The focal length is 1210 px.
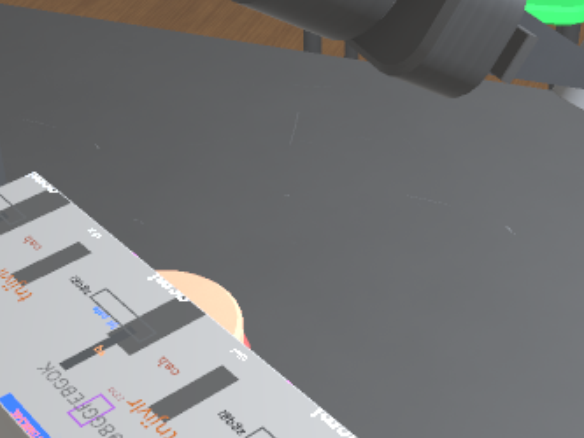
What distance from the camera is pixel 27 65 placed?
854mm

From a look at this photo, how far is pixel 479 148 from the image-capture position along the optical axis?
0.760 metres

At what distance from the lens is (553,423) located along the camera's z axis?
0.575m

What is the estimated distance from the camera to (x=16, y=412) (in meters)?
0.275

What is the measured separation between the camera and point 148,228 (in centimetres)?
69.7

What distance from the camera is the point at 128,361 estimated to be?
0.289m

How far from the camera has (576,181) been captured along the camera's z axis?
2.397 ft
